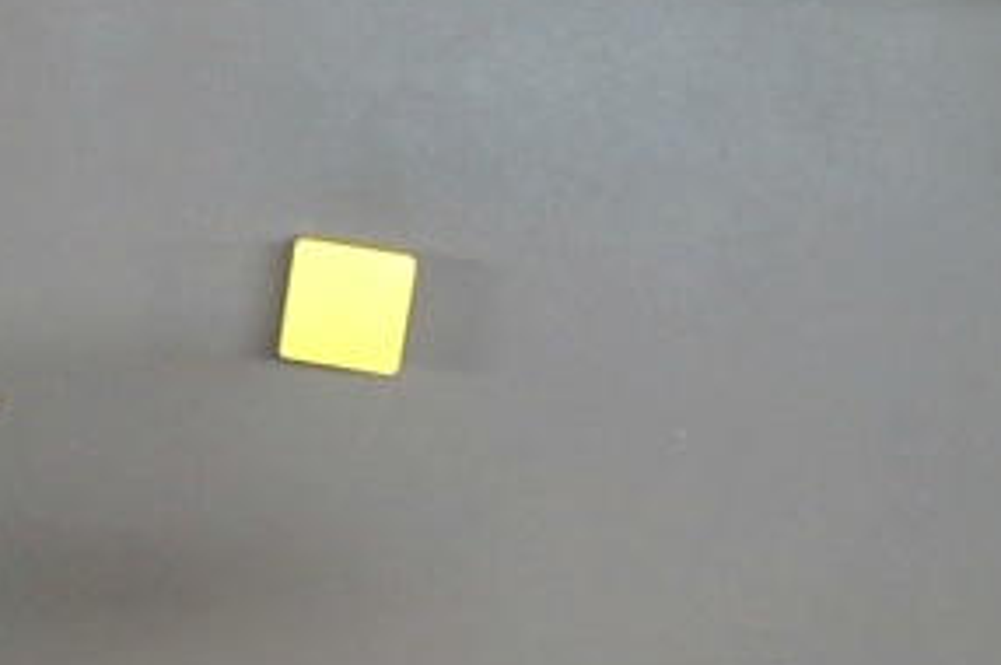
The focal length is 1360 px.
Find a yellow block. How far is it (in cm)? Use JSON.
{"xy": [348, 302], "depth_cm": 55.3}
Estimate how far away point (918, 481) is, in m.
0.610
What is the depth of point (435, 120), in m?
0.585
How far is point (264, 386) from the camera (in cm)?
60.9
